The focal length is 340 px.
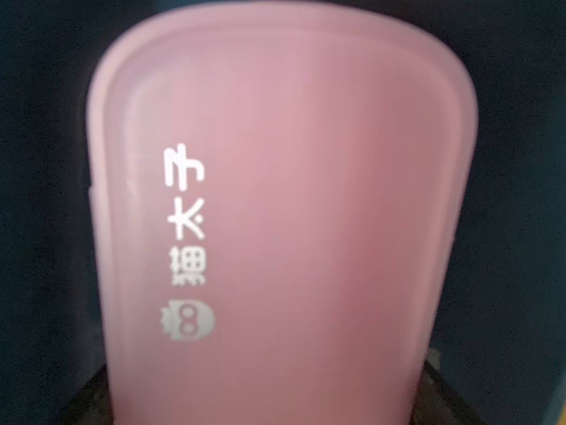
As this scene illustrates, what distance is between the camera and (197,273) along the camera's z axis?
0.068 meters

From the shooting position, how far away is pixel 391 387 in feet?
0.270

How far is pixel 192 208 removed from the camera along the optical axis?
6.4 cm

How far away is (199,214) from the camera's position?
65mm

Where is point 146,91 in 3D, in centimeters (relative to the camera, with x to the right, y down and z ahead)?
(-2.4, -2.0, 5.7)

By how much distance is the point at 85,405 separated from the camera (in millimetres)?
75

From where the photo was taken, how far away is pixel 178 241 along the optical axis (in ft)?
0.215

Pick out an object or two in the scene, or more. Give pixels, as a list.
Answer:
- pink pencil case (283, 202)

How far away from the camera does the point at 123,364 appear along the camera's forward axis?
7.1cm

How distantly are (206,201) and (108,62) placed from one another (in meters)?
0.028

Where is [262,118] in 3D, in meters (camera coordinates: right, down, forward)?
(-0.004, -0.016, 0.062)

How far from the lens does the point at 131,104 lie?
0.058 m
